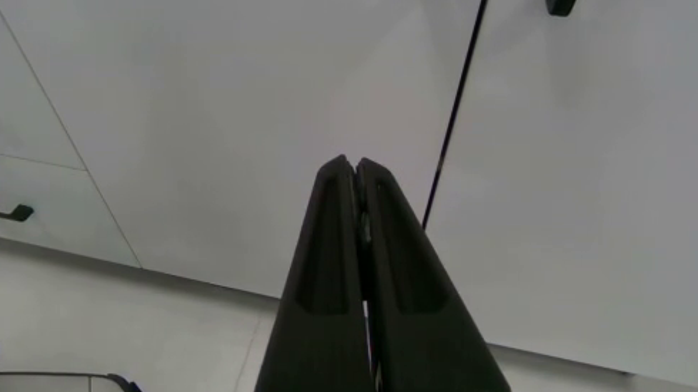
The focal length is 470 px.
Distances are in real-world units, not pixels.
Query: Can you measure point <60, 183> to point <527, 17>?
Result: 543 mm
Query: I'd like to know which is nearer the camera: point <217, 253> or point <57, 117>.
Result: point <57, 117>
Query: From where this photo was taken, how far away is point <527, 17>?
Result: 286 mm
